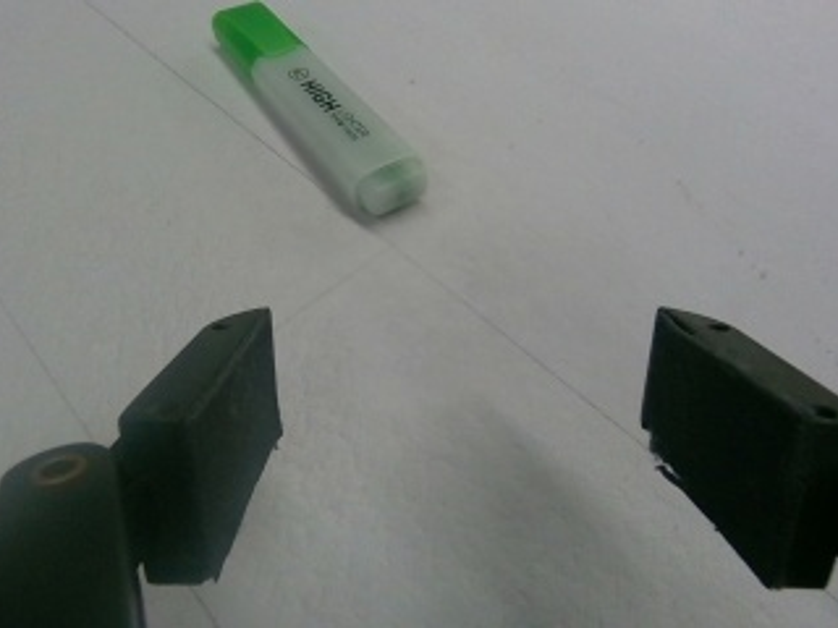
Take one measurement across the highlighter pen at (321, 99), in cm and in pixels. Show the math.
Actual size ~ 2.4 cm
Edges: (290, 131), (340, 81)
Size in pixels = sqrt((340 - 290)**2 + (131 - 81)**2) = 71 px
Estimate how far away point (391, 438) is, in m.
0.138
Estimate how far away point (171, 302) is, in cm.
15.8
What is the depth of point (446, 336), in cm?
15.4
